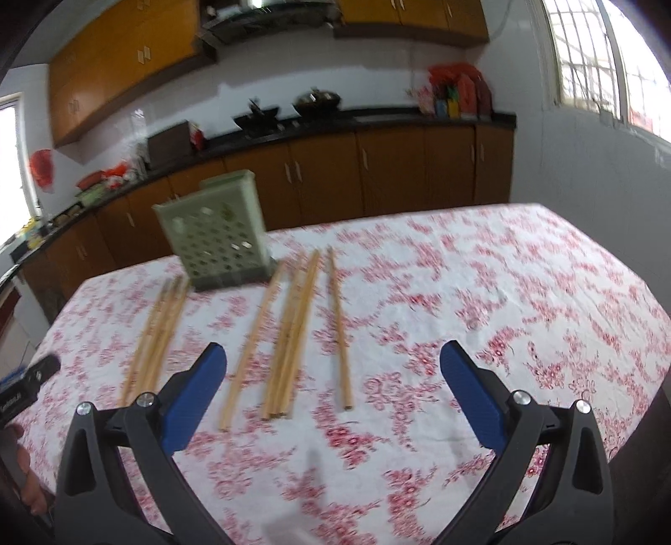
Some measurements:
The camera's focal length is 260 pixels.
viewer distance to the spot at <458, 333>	22.8 cm.
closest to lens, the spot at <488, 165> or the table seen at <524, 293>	The table seen at <524, 293>.
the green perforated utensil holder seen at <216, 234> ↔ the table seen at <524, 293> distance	39.3 cm.
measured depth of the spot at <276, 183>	136.2 cm.
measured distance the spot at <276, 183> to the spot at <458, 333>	134.2 cm.
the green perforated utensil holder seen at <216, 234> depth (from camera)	29.8 cm.
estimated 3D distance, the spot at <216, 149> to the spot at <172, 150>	58.4 cm.
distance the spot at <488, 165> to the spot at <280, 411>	183.3 cm.
